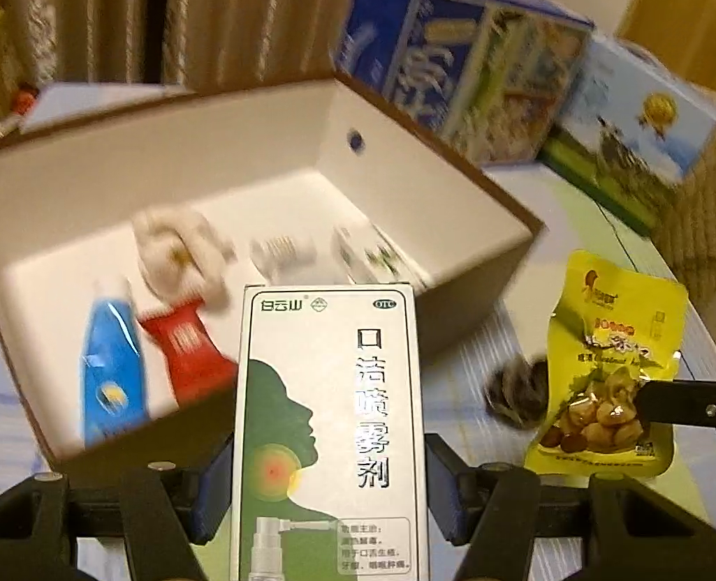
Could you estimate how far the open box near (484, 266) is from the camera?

31.8 centimeters.

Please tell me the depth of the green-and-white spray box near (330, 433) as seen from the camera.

12.9 centimeters.

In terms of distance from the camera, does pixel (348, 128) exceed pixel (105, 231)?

Yes.

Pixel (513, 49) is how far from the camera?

50.4 centimeters.

